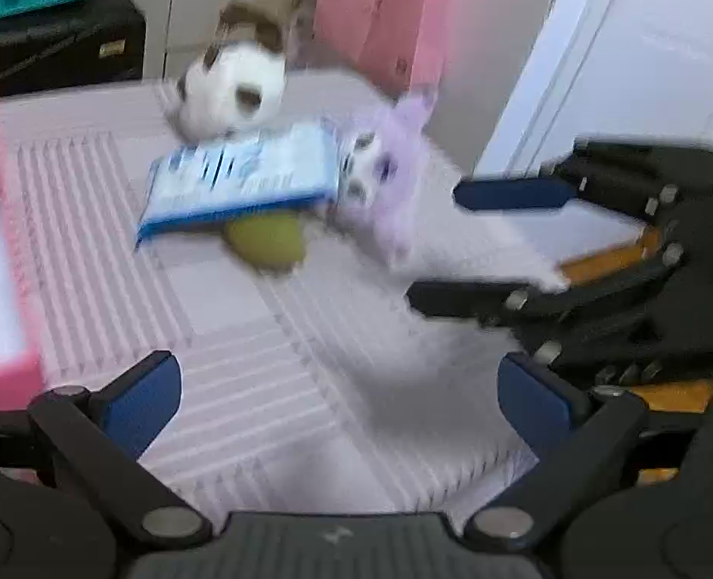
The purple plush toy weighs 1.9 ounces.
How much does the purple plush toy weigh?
The purple plush toy weighs 1.9 ounces.

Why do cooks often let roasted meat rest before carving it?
Resting helps the meat keep more of its juices when it is cut.

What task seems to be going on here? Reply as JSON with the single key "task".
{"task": "picking up or sorting items on a covered surface"}

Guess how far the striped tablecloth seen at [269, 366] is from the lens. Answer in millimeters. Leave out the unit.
303

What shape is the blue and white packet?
The packet is roughly rectangular.

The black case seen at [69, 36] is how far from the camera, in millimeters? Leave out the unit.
741

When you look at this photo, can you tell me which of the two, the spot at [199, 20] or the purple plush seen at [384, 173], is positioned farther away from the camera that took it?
spot at [199, 20]

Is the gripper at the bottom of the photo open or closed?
The gripper is open, with its two fingers spread apart.

